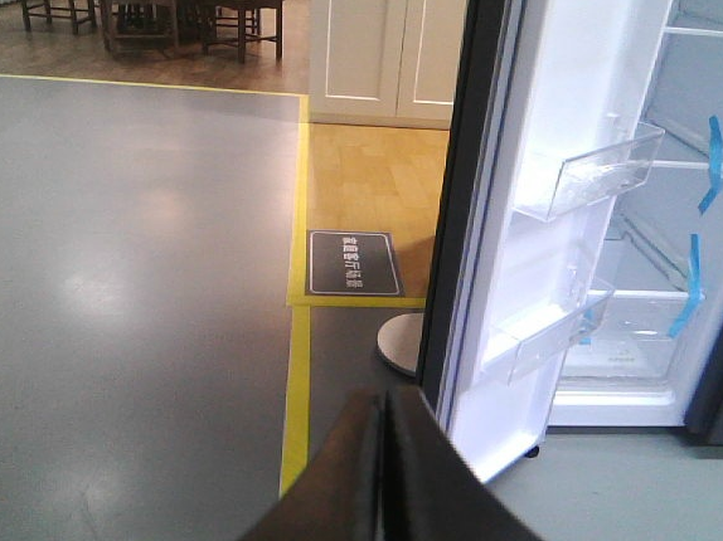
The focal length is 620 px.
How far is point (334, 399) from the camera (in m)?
1.488
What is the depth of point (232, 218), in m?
2.321
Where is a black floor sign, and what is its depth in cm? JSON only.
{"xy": [349, 263], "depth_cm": 208.4}
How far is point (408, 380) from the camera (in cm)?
155.7
